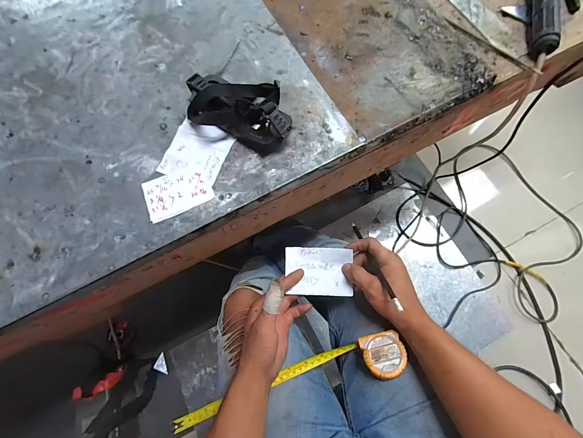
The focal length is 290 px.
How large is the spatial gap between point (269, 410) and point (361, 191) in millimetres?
801

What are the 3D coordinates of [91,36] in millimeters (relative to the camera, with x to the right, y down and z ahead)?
(-288, -262, 414)

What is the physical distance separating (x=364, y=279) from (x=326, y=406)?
0.19 metres

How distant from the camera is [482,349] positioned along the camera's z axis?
34.71 inches

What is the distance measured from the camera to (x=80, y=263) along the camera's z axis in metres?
0.32

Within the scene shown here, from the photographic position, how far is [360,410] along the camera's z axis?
41.1 cm

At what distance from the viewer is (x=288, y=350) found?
43.4 centimetres

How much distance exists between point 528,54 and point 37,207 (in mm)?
661

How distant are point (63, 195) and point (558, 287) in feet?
6.47

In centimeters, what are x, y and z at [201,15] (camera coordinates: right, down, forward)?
(-13.1, -29.7, 41.9)

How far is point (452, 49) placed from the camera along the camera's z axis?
0.38 metres

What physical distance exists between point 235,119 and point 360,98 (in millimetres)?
162

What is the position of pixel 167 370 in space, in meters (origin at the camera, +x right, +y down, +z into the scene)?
(-0.383, 0.469, 0.896)

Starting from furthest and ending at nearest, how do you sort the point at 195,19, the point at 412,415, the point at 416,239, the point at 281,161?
the point at 416,239
the point at 195,19
the point at 412,415
the point at 281,161

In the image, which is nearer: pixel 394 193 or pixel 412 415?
pixel 412 415

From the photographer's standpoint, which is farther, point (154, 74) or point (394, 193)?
point (394, 193)

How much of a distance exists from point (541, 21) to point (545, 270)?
5.055 feet

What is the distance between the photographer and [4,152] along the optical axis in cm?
36.2

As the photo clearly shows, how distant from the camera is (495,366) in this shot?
2.852 ft

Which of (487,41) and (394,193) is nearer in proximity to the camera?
(487,41)

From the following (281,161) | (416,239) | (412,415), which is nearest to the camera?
(281,161)

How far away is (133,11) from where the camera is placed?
424 mm

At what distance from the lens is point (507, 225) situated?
109.0 cm
